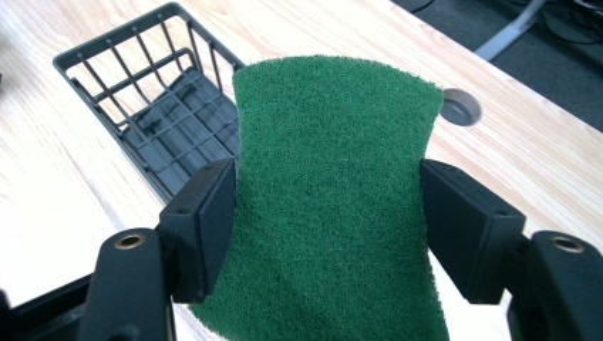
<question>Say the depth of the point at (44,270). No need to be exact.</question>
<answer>Estimated at 0.24 m.</answer>
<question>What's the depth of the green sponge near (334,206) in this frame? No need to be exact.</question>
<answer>Roughly 0.08 m.</answer>
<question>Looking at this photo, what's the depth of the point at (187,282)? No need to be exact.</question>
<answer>Somewhere near 0.07 m.</answer>
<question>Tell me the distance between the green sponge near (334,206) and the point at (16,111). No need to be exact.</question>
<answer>It comes to 0.36 m.</answer>
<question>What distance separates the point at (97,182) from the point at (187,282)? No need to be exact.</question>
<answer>Looks like 0.25 m.</answer>
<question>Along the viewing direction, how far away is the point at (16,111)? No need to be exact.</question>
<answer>0.30 m, roughly.</answer>
